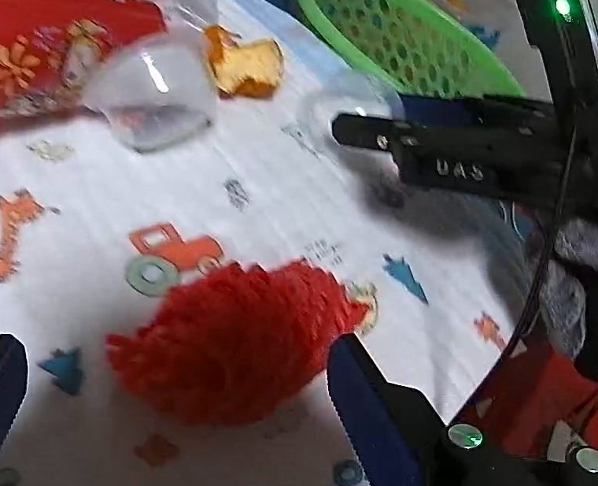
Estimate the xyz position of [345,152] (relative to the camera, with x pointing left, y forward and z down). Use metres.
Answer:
(-0.029, 0.290, -0.054)

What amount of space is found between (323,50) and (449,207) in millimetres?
150

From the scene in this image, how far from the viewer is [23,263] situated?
0.174 m

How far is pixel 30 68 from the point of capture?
17.3 centimetres

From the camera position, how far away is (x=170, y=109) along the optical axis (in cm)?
21.3

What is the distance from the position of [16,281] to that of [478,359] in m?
0.226

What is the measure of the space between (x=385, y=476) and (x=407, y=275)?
173mm

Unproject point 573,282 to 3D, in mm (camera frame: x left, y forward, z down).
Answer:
(-146, 225, 22)

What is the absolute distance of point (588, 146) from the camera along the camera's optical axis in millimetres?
177

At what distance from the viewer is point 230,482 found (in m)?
0.162

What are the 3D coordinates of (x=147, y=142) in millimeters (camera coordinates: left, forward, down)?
(74, 229, -50)

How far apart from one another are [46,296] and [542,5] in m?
0.234

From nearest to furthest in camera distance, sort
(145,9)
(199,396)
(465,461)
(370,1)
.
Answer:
1. (465,461)
2. (199,396)
3. (145,9)
4. (370,1)

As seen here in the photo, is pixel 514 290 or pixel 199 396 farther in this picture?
pixel 514 290

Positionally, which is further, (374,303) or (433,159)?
(374,303)

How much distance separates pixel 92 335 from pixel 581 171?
0.683 feet

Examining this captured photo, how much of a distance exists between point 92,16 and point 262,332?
158mm

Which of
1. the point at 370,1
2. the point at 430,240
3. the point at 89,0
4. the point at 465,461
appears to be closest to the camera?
the point at 465,461

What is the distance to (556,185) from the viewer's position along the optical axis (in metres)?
0.181

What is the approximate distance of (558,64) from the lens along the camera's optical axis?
17.0 cm

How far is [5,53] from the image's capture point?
16.0cm

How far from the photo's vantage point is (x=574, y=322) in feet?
0.752

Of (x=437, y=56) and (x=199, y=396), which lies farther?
(x=437, y=56)
